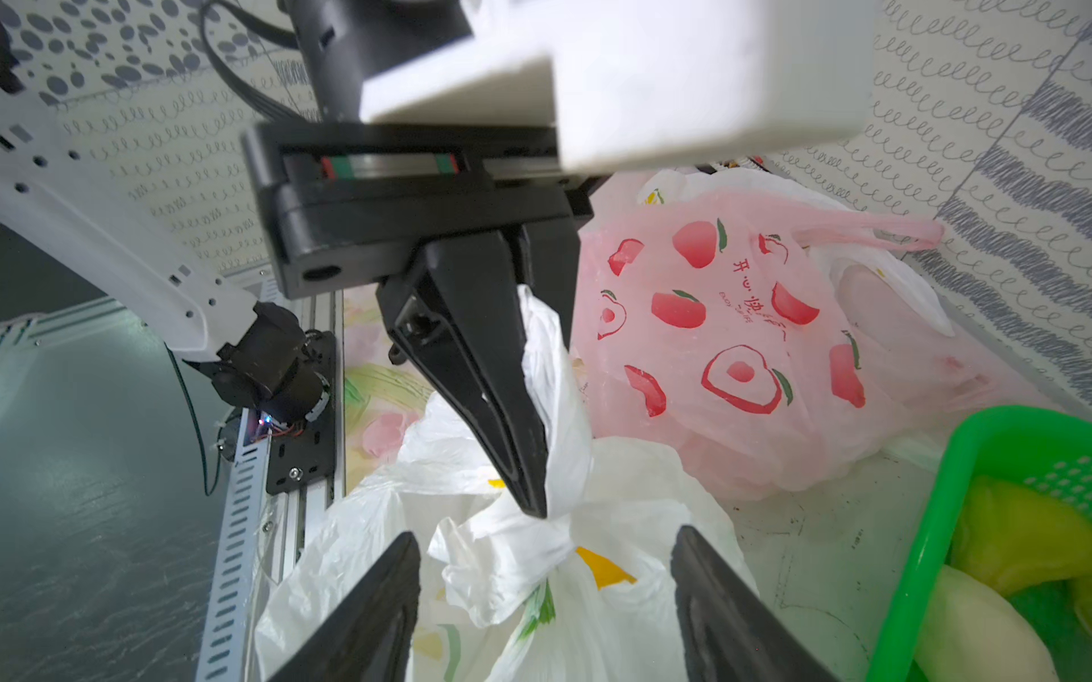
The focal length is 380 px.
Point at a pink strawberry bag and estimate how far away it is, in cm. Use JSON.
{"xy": [733, 367], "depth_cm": 34.1}
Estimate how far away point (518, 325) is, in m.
0.102
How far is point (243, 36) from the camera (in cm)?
45.0
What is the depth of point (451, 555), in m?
0.126
